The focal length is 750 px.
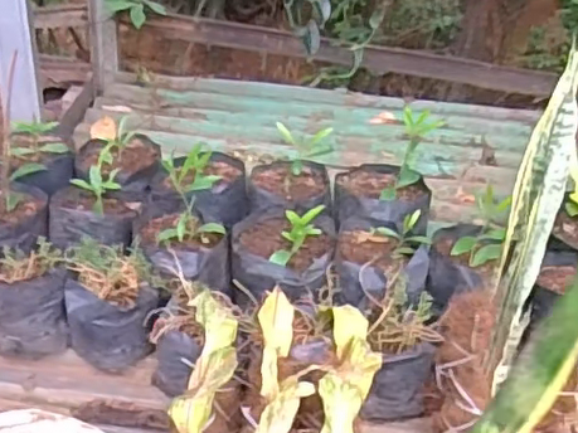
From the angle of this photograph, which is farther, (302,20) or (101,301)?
(302,20)

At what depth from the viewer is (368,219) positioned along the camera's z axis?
1.16m

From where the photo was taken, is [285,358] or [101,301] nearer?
[285,358]

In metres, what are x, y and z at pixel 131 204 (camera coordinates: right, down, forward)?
(-0.255, -0.019, 1.199)

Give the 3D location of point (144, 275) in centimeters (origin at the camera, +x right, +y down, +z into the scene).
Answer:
(-20.4, 8.3, 104.3)

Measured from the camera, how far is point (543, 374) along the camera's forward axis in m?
0.32

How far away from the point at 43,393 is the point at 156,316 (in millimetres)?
193

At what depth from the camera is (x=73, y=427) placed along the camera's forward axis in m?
0.75

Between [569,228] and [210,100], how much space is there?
97.6 cm

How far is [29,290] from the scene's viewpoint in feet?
3.34

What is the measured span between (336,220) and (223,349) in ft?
1.17

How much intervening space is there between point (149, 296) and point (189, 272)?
6.7 centimetres

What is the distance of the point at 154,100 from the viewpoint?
1791 mm

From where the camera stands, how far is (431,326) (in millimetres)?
983

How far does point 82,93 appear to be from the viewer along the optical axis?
1.84m

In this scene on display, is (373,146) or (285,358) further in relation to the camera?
(373,146)

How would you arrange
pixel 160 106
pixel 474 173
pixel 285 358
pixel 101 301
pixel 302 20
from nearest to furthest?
pixel 285 358
pixel 101 301
pixel 302 20
pixel 474 173
pixel 160 106

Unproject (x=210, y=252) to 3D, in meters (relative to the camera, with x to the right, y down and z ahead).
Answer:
(-0.116, 0.053, 1.101)

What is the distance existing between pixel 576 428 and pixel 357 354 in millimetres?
353

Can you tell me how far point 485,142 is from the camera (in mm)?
1659

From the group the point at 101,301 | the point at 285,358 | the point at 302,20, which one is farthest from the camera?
the point at 302,20

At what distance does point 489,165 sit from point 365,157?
0.856ft

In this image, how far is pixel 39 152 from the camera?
1248mm
